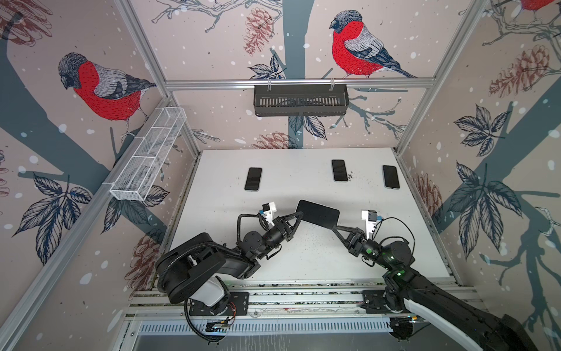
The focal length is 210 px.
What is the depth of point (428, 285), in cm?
57.7
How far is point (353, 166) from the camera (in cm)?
116.6
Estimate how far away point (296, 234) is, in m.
0.917
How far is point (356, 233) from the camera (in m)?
0.668
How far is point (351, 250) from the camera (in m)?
0.652
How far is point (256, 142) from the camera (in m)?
1.257
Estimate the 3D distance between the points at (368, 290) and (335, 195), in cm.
42.9
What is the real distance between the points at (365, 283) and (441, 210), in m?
0.478
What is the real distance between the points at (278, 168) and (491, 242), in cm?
89.3
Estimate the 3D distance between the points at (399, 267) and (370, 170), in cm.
62.5
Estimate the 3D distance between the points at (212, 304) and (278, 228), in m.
0.289
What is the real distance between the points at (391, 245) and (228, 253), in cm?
45.1
